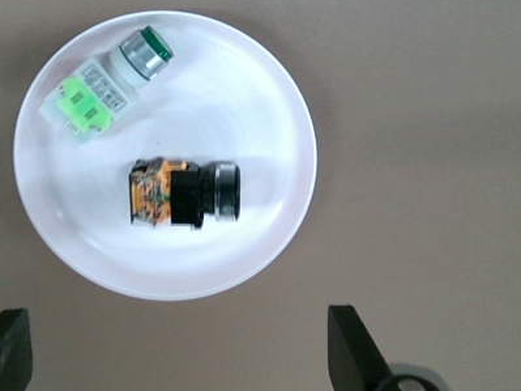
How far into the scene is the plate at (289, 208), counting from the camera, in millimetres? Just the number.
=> 324
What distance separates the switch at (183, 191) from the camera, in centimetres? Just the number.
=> 30.4
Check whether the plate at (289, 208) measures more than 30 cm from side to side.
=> No
